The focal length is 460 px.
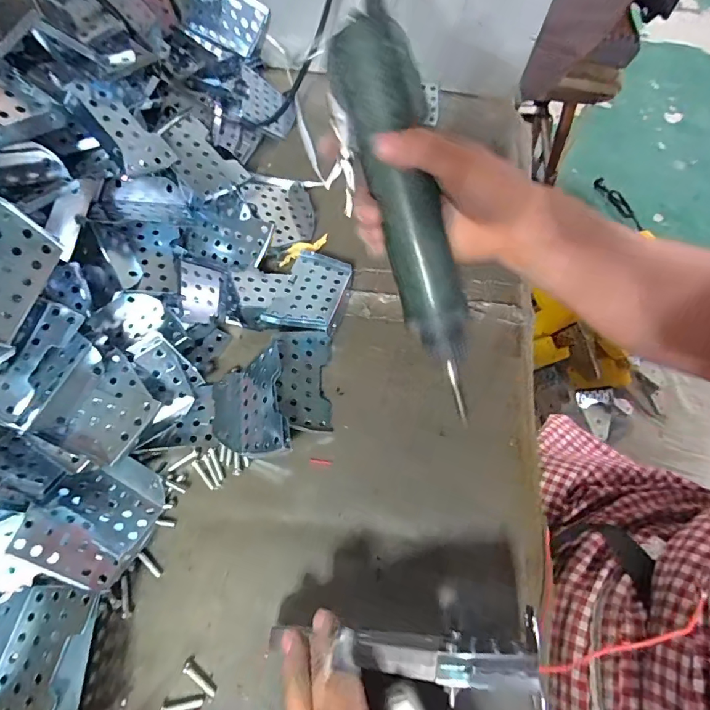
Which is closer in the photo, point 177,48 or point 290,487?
point 290,487

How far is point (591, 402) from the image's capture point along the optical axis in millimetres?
1227

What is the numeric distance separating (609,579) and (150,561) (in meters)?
0.331

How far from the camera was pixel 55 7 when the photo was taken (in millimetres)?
318

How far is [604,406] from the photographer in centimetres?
123.3

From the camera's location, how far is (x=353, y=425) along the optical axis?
12.37 inches

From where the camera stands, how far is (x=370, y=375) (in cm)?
32.9

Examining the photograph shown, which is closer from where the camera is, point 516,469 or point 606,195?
point 516,469

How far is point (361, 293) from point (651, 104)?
95.22 inches

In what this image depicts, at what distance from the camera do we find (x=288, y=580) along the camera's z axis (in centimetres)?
27.4

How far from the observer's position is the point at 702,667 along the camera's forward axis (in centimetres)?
25.1

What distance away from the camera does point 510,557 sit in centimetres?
28.5

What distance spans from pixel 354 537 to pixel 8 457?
0.209m

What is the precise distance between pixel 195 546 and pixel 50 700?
9.8 centimetres

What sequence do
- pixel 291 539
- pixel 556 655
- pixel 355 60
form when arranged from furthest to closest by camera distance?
pixel 556 655, pixel 291 539, pixel 355 60

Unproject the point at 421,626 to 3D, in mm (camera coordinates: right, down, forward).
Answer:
(40, 161, 271)

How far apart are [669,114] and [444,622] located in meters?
2.578

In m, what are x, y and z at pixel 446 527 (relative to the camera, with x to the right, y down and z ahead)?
(0.059, 0.111, 0.293)

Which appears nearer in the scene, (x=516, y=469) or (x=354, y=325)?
(x=516, y=469)

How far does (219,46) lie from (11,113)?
0.825 ft

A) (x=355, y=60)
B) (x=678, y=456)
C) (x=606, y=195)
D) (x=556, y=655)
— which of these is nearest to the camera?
(x=355, y=60)

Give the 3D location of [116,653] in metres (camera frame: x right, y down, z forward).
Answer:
(-0.135, 0.170, 0.259)

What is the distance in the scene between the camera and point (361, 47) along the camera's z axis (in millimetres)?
253
